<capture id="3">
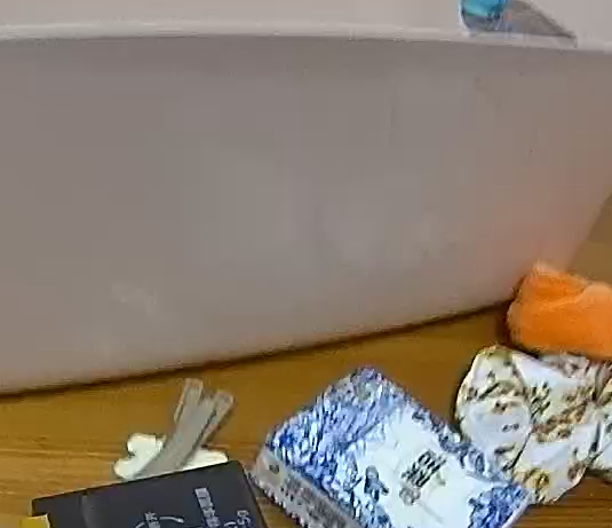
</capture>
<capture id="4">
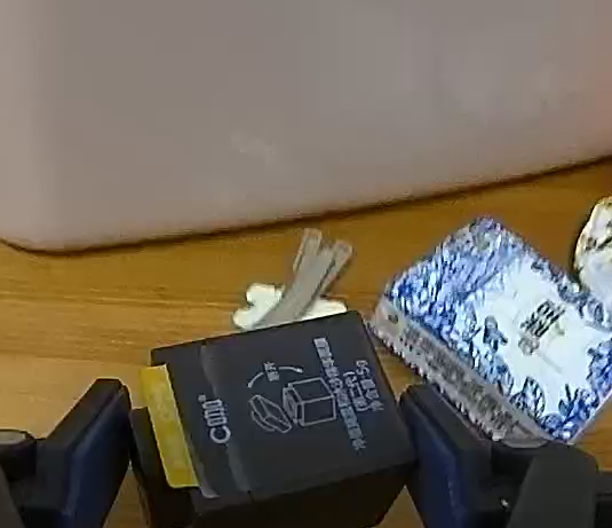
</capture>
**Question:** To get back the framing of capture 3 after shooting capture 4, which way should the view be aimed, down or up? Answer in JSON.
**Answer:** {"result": "up"}

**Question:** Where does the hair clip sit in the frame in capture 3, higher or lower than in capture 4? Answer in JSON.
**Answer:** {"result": "lower"}

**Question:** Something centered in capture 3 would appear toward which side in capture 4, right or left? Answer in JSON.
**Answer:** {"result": "right"}

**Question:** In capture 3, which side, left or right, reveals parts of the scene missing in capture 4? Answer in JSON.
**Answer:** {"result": "right"}

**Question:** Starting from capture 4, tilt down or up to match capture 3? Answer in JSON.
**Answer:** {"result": "up"}

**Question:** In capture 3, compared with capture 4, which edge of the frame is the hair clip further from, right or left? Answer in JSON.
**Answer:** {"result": "right"}

